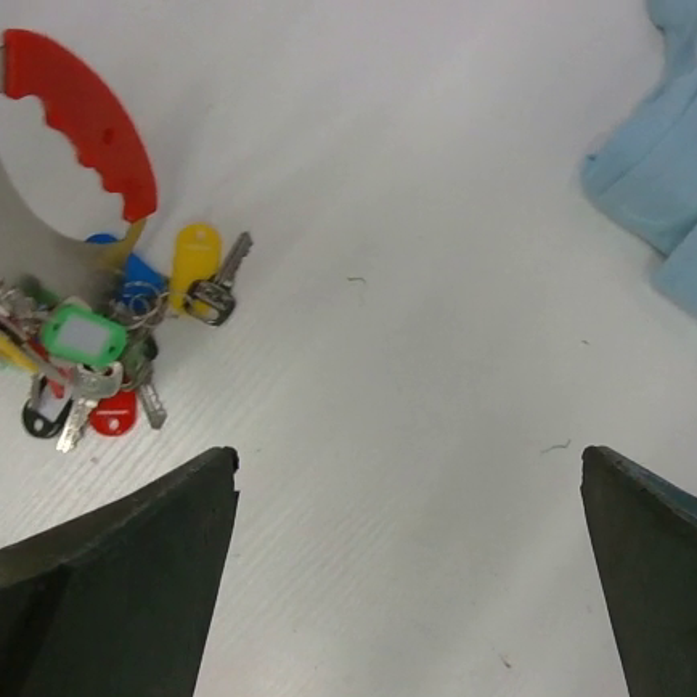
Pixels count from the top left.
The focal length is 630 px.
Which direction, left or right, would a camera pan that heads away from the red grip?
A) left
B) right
B)
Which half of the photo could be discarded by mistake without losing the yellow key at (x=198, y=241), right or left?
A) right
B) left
A)
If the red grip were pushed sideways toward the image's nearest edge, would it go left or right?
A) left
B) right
A)
